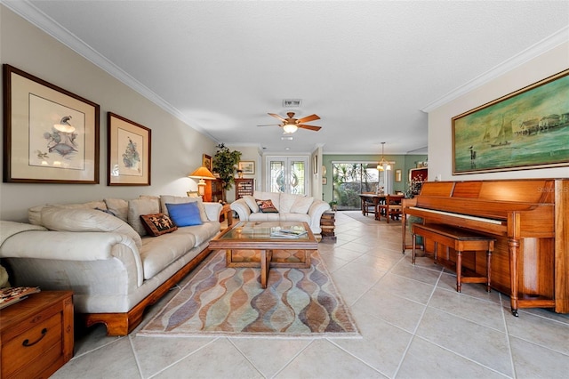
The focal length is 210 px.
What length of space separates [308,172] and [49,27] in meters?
7.38

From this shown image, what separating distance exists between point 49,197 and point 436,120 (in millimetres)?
5116

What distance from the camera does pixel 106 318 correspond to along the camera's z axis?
1455 mm

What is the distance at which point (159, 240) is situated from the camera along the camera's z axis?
2.17m

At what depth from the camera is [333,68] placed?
248cm

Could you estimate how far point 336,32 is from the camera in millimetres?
1891

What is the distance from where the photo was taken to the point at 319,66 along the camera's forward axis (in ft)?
8.01

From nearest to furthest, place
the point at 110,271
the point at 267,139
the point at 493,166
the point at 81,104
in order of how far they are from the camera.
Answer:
the point at 110,271 < the point at 81,104 < the point at 493,166 < the point at 267,139

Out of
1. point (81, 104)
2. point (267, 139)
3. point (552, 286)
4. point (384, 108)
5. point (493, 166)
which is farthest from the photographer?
point (267, 139)

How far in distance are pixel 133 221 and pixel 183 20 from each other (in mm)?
2133

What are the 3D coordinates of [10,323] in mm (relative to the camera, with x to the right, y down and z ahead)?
(-1246, 608, 970)

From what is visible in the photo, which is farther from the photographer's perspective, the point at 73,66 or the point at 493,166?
the point at 493,166

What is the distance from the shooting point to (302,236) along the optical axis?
2.30m

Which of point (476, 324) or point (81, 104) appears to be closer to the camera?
point (476, 324)

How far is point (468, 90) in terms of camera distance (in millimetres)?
2920

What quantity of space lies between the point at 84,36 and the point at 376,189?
920 centimetres

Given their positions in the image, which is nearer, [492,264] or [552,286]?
[552,286]

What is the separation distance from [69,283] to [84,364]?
0.52 meters

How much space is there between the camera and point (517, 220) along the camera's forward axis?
5.60ft

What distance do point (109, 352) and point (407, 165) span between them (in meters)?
10.0

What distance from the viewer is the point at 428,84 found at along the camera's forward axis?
9.51ft

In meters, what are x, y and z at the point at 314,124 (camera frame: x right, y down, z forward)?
(0.68, -1.48, 4.85)

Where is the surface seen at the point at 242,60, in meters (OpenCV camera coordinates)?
(-0.46, -1.40, 2.32)
